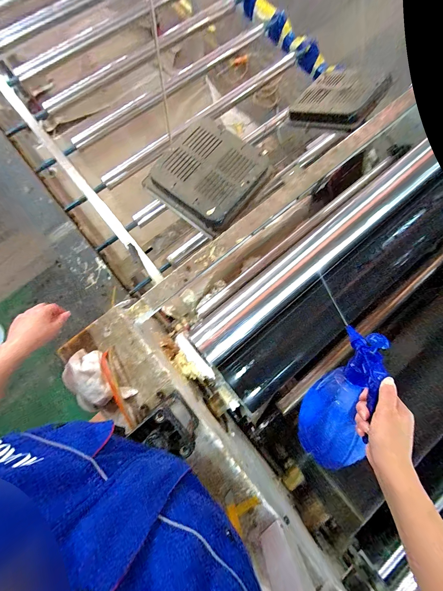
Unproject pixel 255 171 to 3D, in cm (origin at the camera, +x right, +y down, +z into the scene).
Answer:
(9.7, -35.5, 67.2)

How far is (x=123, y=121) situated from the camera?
1.153 meters

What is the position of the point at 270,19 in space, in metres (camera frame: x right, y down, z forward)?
(0.263, -1.473, 1.257)

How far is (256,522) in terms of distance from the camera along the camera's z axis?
524 mm

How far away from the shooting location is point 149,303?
627mm

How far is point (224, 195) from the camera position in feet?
2.154

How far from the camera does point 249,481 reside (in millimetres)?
547

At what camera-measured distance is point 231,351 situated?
800mm

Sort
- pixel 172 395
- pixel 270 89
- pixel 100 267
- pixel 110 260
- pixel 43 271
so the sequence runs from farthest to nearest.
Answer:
1. pixel 270 89
2. pixel 43 271
3. pixel 110 260
4. pixel 100 267
5. pixel 172 395

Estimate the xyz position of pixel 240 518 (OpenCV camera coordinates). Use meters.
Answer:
(0.043, 0.496, 0.524)

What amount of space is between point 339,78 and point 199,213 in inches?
30.29

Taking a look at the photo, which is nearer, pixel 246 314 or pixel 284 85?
pixel 246 314

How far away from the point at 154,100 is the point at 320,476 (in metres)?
1.797

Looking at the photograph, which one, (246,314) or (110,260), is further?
(110,260)

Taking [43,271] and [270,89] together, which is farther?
[270,89]

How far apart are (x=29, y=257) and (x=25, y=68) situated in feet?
3.790

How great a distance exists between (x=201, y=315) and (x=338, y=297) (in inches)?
20.67

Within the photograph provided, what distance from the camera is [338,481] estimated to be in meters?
0.804

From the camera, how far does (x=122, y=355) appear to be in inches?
22.91

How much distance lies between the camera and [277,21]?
49.63 inches

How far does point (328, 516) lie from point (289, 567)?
45.3 cm

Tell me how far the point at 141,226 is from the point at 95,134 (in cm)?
51.7

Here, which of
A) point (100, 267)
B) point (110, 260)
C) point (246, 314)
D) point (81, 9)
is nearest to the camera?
point (246, 314)
